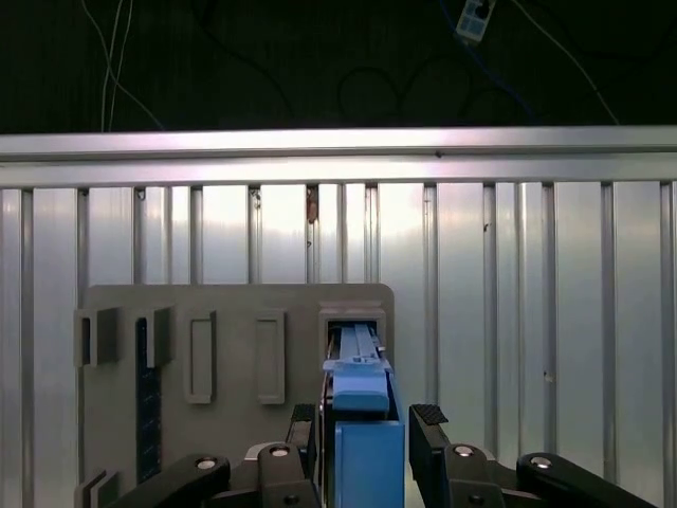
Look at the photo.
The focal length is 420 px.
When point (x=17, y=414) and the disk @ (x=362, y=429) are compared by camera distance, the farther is point (x=17, y=414).
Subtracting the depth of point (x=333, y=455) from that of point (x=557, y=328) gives fourteen centimetres.
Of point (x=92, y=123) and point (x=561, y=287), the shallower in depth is point (x=561, y=287).
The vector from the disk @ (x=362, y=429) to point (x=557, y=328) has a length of twenty-one centimetres.
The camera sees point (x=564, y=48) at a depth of one hundred ten centimetres.
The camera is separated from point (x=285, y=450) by thirteen centimetres.
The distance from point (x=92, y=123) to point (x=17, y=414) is one hundred eight centimetres.
